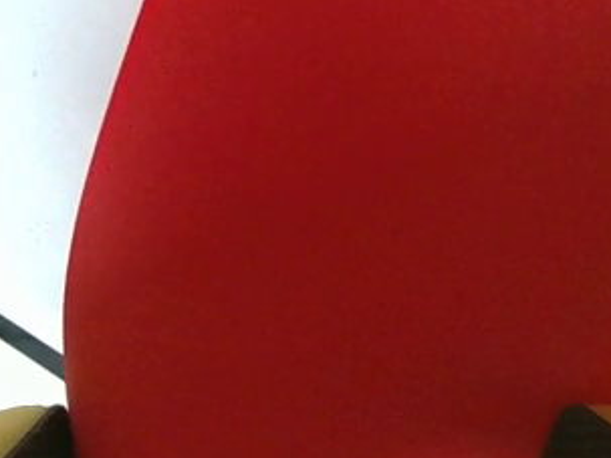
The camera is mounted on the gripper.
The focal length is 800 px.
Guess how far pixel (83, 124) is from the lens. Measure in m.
Looks like 0.107 meters.
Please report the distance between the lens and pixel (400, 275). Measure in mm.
Depth: 90 millimeters.
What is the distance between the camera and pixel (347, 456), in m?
Roughly 0.098 meters.
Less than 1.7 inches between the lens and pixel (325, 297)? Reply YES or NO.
NO.
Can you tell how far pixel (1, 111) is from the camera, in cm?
11.2 centimeters from the camera.
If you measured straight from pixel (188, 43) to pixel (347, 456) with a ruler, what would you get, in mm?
My estimate is 53 millimeters.
